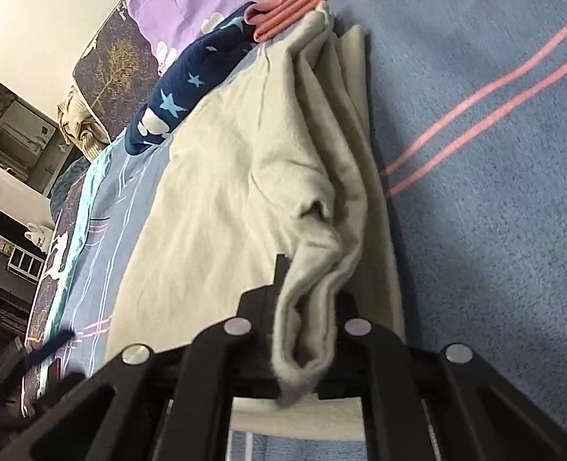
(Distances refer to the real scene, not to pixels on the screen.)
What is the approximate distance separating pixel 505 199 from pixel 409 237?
0.041 meters

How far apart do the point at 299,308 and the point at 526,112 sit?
4.23 inches

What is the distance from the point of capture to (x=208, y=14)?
90.3 centimetres

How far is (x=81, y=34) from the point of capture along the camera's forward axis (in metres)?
1.163

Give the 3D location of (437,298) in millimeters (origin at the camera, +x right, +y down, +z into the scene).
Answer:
(53, 25, 103)

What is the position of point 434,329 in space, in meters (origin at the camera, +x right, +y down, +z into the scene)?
(0.050, 0.035, 0.100)

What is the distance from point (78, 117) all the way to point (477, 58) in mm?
1679

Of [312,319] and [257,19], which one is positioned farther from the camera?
[257,19]

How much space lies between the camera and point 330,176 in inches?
4.92

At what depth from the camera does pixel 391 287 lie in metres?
0.110

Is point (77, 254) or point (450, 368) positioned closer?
point (450, 368)

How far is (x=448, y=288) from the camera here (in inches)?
4.01

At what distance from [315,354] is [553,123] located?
0.110 meters

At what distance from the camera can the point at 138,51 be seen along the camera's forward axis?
109.2cm

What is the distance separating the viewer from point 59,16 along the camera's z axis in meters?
1.075

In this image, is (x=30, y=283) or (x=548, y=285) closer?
(x=548, y=285)

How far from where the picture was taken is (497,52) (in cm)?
10.5
